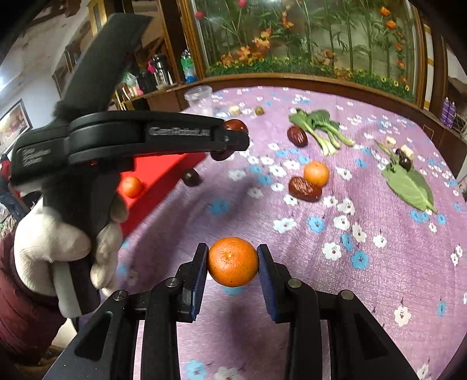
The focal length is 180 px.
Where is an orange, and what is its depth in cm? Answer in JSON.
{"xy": [233, 262], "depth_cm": 10.4}
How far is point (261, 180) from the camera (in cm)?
25.4
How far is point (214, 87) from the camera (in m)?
1.298
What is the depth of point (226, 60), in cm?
113.8
